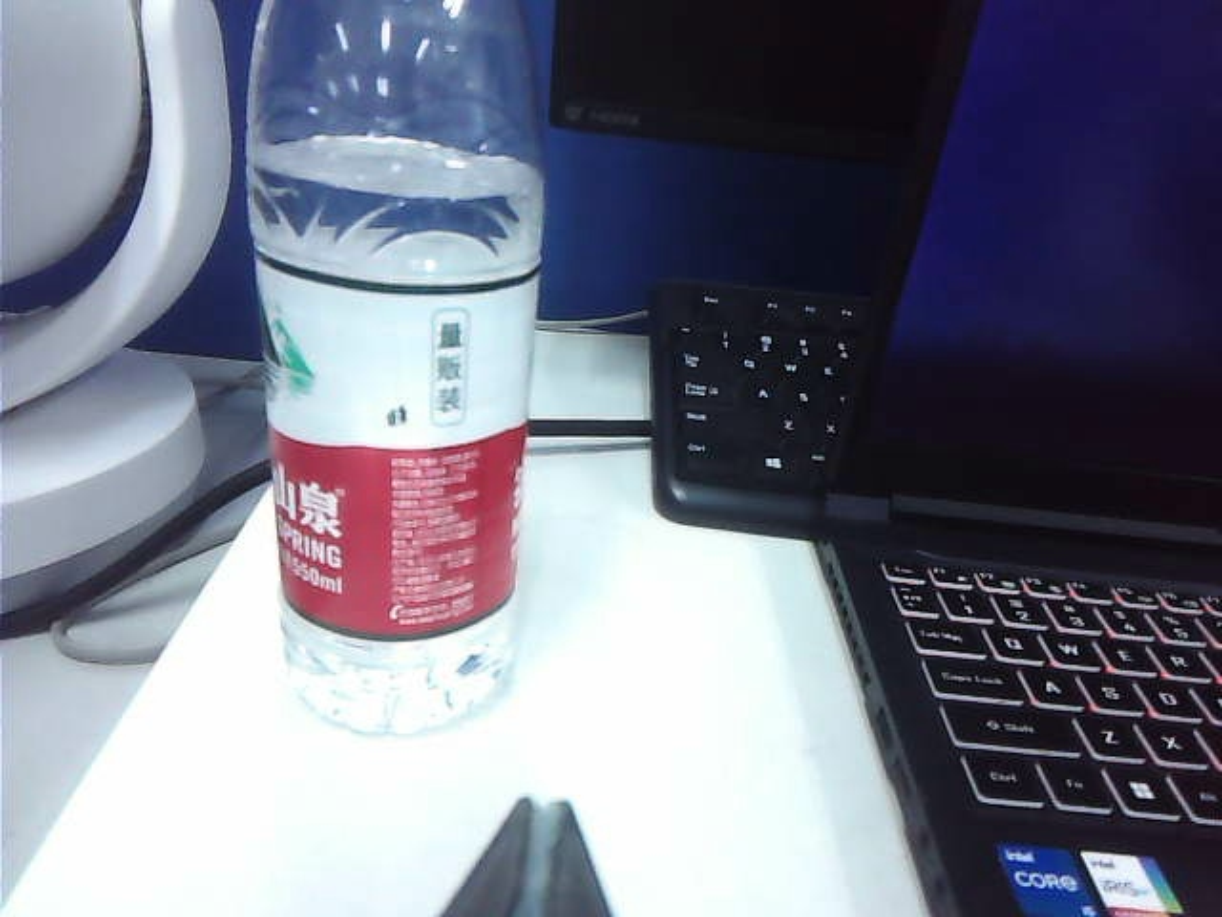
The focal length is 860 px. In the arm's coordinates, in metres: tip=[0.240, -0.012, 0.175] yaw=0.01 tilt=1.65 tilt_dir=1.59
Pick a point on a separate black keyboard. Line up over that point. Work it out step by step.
Separate black keyboard: pixel (764, 402)
Going straight down, the gripper lands: below the picture
Error right in the picture ≈ 0.073 m
Error up in the picture ≈ 0.291 m
Picture right, in the arm's axes = (cos(yaw), sin(yaw)) = (cos(0.01), sin(0.01)) = (1.000, 0.010)
Picture up, in the arm's axes = (-sin(yaw), cos(yaw)) = (-0.010, 1.000)
Move = error right × picture right + error up × picture up = 0.073 × (1.000, 0.010) + 0.291 × (-0.010, 1.000) = (0.070, 0.292) m
Goal = tip + move = (0.240, -0.012) + (0.070, 0.292) = (0.310, 0.280) m
Distance to move = √(0.070² + 0.292²) = 0.300 m
Lined up to begin with (within 0.02 m)? 0.300 ≥ 0.02, so no
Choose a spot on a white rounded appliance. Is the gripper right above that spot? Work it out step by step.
White rounded appliance: pixel (96, 287)
Going straight down, the gripper lands: below the picture
Error right in the picture ≈ -0.203 m
Error up in the picture ≈ 0.271 m
Picture right, in the arm's axes = (cos(yaw), sin(yaw)) = (cos(0.01), sin(0.01)) = (1.000, 0.010)
Picture up, in the arm's axes = (-sin(yaw), cos(yaw)) = (-0.010, 1.000)
Move = error right × picture right + error up × picture up = -0.203 × (1.000, 0.010) + 0.271 × (-0.010, 1.000) = (-0.206, 0.269) m
Goal = tip + move = (0.240, -0.012) + (-0.206, 0.269) = (0.034, 0.257) m
Distance to move = √((-0.206)² + 0.269²) = 0.339 m
Lined up (within 0.02 m)? 0.339 ≥ 0.02, so no
